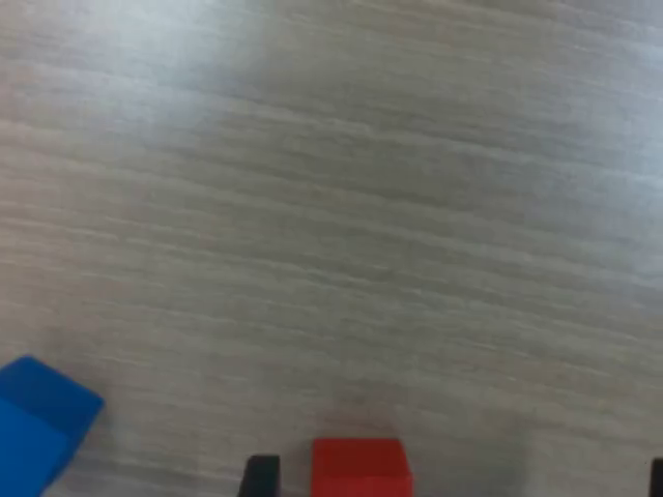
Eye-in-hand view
Along the viewing direction, how far away is point column 343, row 368?
The photo places point column 343, row 368 at a depth of 0.179 m.
How far does point column 498, row 47 lie from the point of view of this shot?
The estimated depth of point column 498, row 47 from the camera is 0.171 m.
How far does the camera sit from point column 165, row 331?
Relative to the camera, point column 165, row 331 sits at a depth of 0.177 m.
Along the viewing direction, how far away is point column 536, row 215?
From the look of it, point column 536, row 215 is 0.176 m from the camera.
Range to point column 26, row 283?
Relative to the camera, point column 26, row 283 sits at a depth of 0.175 m.
